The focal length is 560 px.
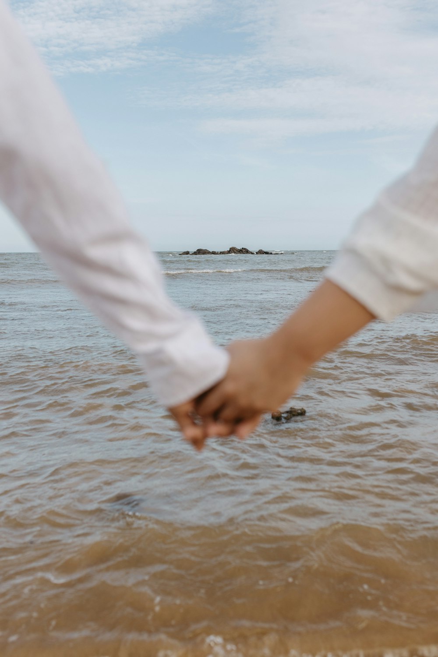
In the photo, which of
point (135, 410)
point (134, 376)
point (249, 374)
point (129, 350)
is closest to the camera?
point (249, 374)

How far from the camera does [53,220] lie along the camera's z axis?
3.20 feet

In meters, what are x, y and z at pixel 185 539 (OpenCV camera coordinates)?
(-0.13, 0.80, 2.11)

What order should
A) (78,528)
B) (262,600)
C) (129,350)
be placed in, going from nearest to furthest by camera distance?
(262,600), (78,528), (129,350)

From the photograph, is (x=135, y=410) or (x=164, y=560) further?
(x=135, y=410)

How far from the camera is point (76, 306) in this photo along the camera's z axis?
9.48 meters

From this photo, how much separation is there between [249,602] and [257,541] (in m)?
0.33

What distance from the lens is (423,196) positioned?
1050 millimetres

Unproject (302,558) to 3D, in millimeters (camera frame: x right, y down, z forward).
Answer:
(292, 808, 1968)

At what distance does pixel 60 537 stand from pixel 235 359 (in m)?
1.32

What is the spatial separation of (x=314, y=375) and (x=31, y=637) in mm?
3165

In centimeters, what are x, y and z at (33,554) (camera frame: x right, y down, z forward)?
(-69, 84, 207)

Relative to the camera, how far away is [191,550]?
6.69 feet

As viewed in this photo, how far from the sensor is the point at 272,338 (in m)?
1.27

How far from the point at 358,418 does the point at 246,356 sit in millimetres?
2287

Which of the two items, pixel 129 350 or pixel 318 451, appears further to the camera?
pixel 129 350

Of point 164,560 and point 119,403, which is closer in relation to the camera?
point 164,560

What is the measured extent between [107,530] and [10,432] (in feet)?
4.57

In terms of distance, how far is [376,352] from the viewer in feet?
17.3

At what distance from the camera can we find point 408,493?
2.44m

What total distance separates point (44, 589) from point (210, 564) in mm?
559

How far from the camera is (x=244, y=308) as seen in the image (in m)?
9.52

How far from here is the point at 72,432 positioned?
332cm
